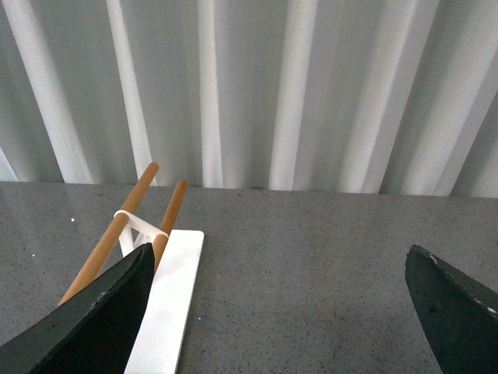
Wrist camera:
Q1. Does the wooden bar at [97, 257] lie on the left-hand or right-hand side of the gripper?
A1. left

Q2. What depth would a depth sensor at the camera report for the wooden bar at [97, 257]?
A2. 280 millimeters

Q3. in gripper-cam coordinates, is the wooden bar at [97, 257] an up move or a down move?
A3. down

